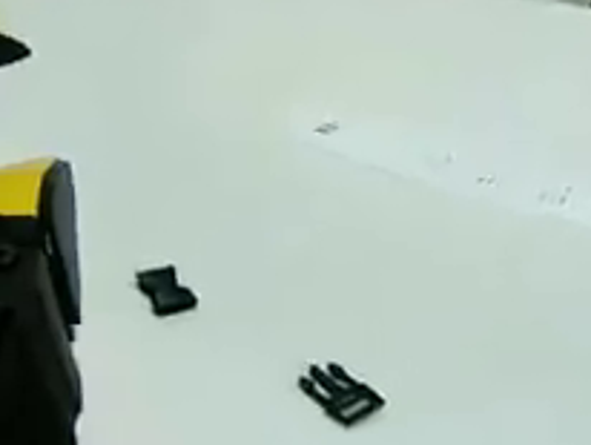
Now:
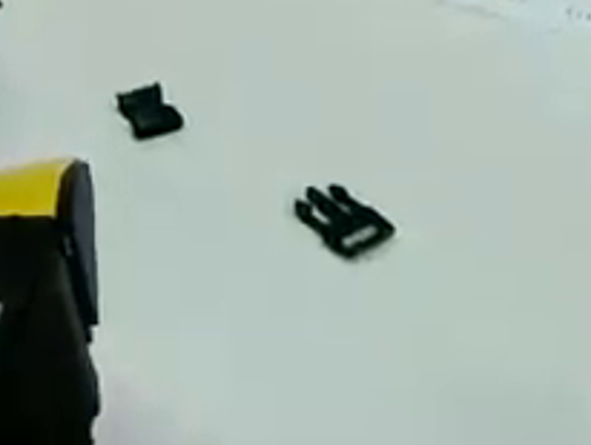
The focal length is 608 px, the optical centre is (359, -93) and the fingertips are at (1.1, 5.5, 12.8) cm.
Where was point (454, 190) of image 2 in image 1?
[445, 363]
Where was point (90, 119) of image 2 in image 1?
[114, 289]
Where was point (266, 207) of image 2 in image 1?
[271, 381]
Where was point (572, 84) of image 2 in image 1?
[550, 267]
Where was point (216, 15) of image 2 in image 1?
[219, 192]
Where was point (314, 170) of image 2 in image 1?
[313, 350]
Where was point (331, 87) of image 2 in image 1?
[327, 270]
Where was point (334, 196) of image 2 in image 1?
[333, 374]
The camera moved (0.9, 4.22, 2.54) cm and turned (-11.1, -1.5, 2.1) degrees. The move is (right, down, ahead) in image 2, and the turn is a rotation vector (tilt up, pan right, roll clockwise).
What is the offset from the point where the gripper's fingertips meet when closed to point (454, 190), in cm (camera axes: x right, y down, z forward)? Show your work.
In image 1: (445, 363)
Lens distortion: too large to triangulate
Depth by eye ~ 19.1 cm
Right of the camera ~ 3.3 cm
Down from the camera ~ 9.8 cm
Offset = (right, down, depth) - fingertips = (3.3, 9.8, 19.1) - (1.1, 5.5, 12.8) = (2.2, 4.3, 6.3) cm
Between the fingers? no
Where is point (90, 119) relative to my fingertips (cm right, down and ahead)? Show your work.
In image 1: (114, 289)
Lens distortion: too large to triangulate
Depth by eye ~ 21.3 cm
Right of the camera ~ -10.6 cm
Down from the camera ~ 8.4 cm
Offset = (right, down, depth) - fingertips = (-10.6, 8.4, 21.3) - (1.1, 5.5, 12.8) = (-11.7, 2.9, 8.5) cm
Between the fingers? no
